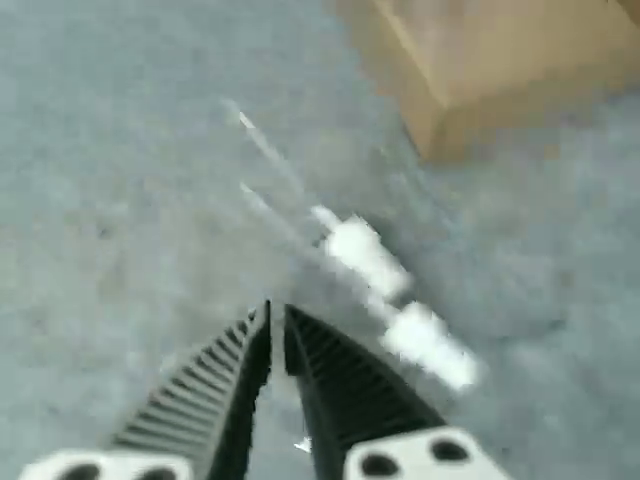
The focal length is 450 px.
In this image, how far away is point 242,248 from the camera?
0.728 ft

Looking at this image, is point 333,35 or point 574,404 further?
point 333,35

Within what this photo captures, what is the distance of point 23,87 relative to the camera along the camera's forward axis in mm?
273

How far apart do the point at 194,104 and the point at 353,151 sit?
94 millimetres

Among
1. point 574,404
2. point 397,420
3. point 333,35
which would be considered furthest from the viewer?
point 333,35

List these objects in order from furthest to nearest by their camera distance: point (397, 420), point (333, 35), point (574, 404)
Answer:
point (333, 35) → point (574, 404) → point (397, 420)

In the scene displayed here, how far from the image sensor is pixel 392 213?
0.726 ft

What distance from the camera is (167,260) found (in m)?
0.224

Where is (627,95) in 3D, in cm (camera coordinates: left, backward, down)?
(-15.5, -22.7, -7.5)

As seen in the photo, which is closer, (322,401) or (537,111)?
(322,401)

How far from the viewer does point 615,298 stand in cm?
20.0

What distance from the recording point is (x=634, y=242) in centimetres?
20.7

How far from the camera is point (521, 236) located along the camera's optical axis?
21.2cm

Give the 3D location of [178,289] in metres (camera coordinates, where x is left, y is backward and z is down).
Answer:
(0.068, -0.218, 0.021)

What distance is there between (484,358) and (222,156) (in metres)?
0.163

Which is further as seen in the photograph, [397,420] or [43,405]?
[43,405]

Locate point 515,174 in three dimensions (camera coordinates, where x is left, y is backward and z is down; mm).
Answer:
(-96, -221, -35)

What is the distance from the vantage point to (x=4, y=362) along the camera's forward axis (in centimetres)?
21.6

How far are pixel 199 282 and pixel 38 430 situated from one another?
98 millimetres

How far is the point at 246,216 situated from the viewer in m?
0.227

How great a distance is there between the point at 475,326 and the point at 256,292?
101 millimetres

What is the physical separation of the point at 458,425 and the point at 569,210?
0.112 m

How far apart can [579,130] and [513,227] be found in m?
0.062
